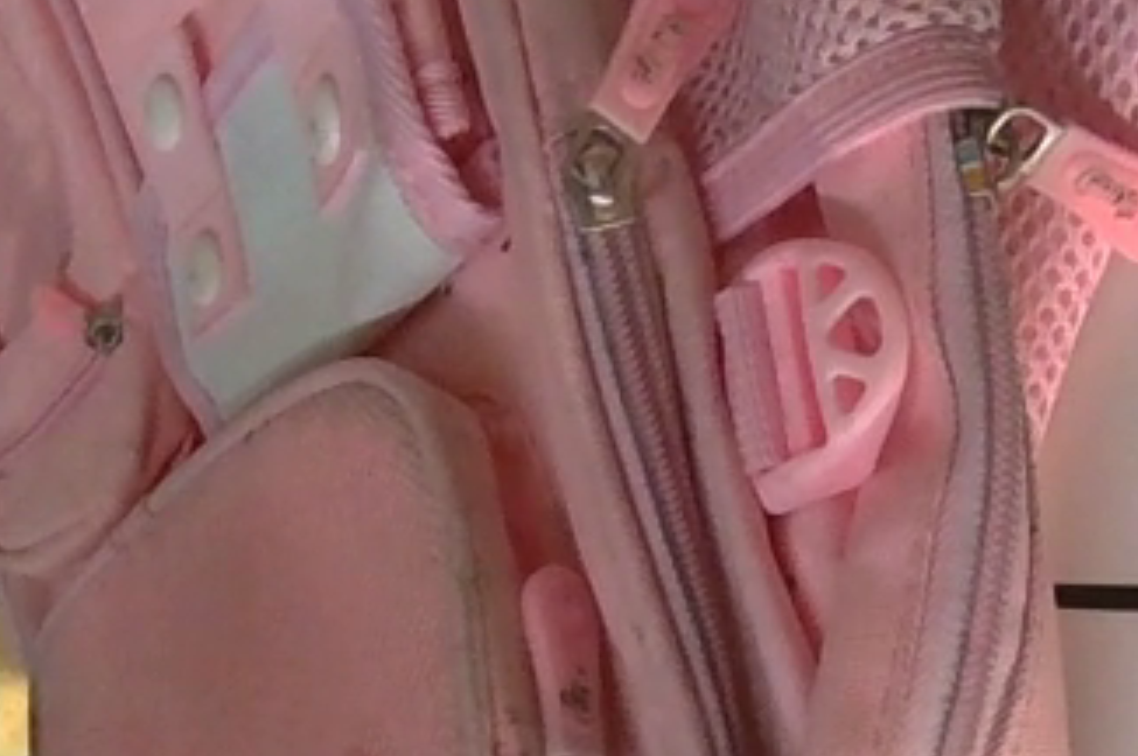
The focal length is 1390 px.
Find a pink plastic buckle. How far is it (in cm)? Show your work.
Location: (814, 320)
Edges: (794, 241), (844, 492)
Apparent span = √((844 - 794)² + (492 - 241)²) = 256 px
True span ≈ 3.3 cm
Depth = focal length × true span / apparent span = 1390 × 3.3 / 256 = 17.9 cm
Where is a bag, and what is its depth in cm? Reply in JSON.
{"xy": [488, 264], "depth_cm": 22.3}
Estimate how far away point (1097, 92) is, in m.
0.179
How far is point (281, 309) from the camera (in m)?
0.261
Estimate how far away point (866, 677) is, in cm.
17.3
